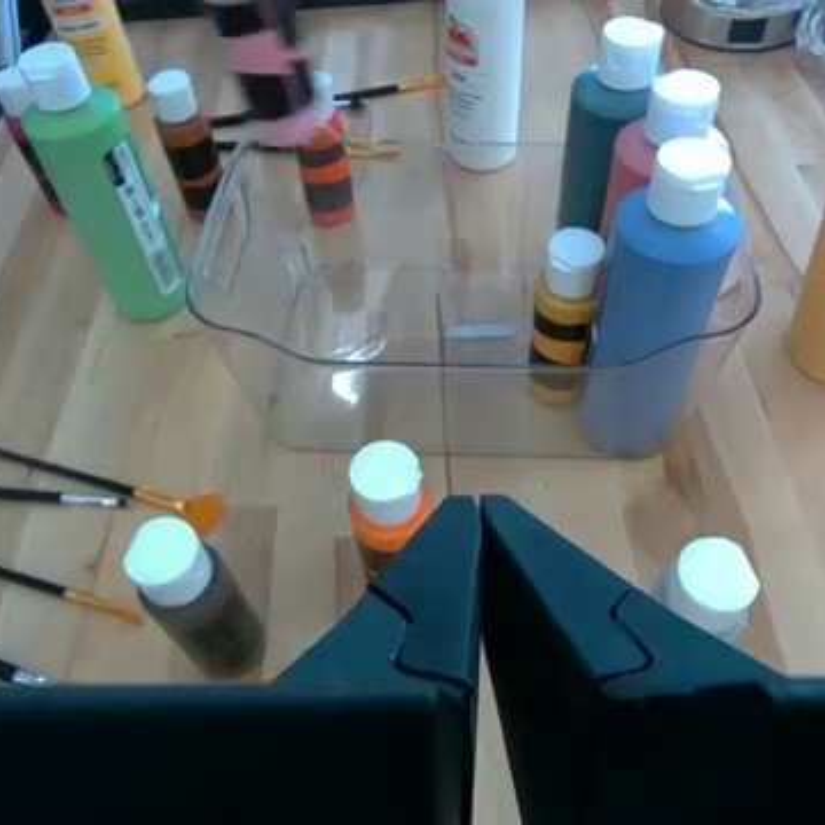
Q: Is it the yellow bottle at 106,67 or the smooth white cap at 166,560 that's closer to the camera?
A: smooth white cap
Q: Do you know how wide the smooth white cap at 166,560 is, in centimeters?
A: 3.1
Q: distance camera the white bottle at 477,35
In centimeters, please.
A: 46.4
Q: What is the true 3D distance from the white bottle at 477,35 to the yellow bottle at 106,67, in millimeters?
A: 323
